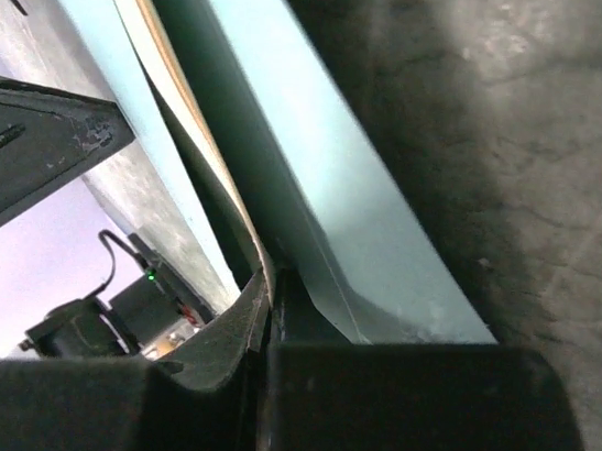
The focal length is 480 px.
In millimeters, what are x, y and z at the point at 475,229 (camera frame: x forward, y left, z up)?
(67, -25, -1)

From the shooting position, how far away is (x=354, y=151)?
0.072 m

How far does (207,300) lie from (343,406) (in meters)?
0.407

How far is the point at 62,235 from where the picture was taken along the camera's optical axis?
2.393ft

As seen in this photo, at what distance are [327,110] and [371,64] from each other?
0.033 feet

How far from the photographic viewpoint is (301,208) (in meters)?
0.098

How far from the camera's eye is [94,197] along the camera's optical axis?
738mm

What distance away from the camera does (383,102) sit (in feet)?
0.216

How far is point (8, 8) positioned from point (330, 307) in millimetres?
283

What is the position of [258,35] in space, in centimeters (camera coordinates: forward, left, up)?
(7.2, 0.7, 2.9)

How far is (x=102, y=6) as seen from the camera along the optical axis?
0.433ft

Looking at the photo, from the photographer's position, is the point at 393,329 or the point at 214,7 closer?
the point at 214,7

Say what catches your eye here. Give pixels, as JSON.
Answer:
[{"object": "letter", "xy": [193, 136]}]

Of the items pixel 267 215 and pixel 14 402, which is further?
pixel 267 215

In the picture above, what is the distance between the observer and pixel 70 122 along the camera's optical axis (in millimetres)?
168

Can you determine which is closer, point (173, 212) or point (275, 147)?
point (275, 147)

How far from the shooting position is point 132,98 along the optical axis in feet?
0.533

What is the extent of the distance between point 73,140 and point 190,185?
0.050 meters
